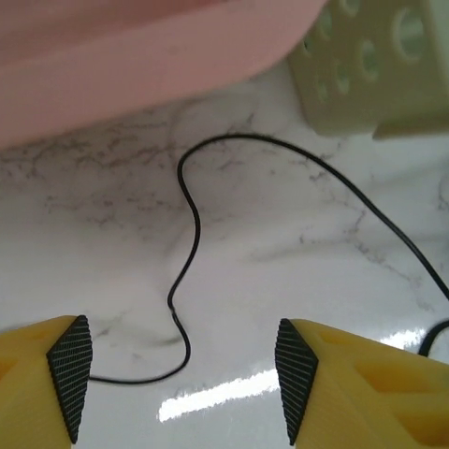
Operator: Fingertips to the green basket at (x=379, y=65), what's the distance, in centimeters? Digits only.
Robot: 7.6
Operator: How far does the pink basket at (x=98, y=65) sit from the gripper fingertips, in centimeters? Digits only.
Robot: 6.9
